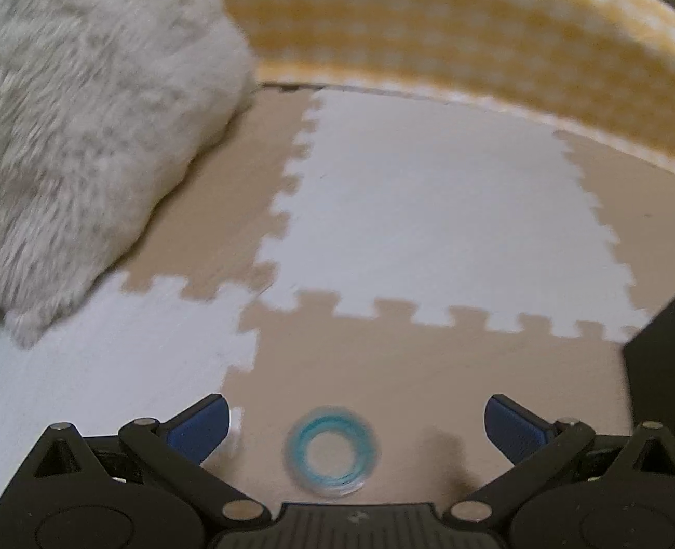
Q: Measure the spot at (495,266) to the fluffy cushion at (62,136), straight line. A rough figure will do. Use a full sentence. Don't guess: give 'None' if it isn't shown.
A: The straight-line distance between the spot at (495,266) and the fluffy cushion at (62,136) is 29 cm.
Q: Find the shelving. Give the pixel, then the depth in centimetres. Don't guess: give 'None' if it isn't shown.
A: None
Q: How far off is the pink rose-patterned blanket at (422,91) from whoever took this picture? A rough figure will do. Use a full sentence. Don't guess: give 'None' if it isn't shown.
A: None
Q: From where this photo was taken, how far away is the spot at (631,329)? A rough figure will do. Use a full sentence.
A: The spot at (631,329) lies at roughly 23 cm from the camera.
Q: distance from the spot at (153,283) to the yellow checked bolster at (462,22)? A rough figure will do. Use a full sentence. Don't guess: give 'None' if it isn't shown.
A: The distance of the spot at (153,283) from the yellow checked bolster at (462,22) is about 37 cm.
